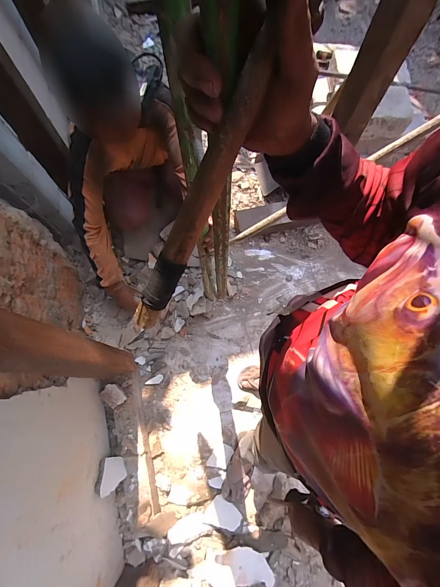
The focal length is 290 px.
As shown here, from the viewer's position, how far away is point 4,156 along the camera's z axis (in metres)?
0.949

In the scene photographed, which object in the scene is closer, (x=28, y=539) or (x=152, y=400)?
(x=28, y=539)

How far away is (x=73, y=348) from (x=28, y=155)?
0.737 metres

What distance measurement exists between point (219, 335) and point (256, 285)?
0.302 m

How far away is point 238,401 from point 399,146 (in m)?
1.026

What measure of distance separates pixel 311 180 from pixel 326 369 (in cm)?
19.4

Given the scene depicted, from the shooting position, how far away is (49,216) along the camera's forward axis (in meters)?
1.244

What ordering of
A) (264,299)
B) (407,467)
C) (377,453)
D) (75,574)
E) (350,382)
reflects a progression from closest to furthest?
(407,467)
(377,453)
(350,382)
(75,574)
(264,299)

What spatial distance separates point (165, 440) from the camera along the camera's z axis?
1.167 meters

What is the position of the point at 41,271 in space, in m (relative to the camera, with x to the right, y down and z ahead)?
(-0.598, -0.070, 0.991)

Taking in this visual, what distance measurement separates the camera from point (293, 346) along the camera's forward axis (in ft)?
1.124

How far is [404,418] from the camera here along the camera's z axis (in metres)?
0.166

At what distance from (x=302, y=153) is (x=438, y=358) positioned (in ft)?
0.726

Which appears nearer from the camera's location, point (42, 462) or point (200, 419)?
point (42, 462)

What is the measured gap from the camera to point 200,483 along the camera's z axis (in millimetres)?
1105

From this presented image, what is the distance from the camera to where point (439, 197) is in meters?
0.187

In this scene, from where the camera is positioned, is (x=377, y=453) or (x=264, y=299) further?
(x=264, y=299)

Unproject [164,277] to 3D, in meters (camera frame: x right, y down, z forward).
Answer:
(-0.058, -0.015, 0.308)

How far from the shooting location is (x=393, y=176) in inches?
12.62

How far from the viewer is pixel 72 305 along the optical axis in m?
1.137

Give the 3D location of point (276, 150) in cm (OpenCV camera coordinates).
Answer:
(5.6, -13.8, 28.5)

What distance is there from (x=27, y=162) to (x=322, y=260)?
1263mm

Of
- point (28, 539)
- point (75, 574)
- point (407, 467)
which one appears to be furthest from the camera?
point (75, 574)
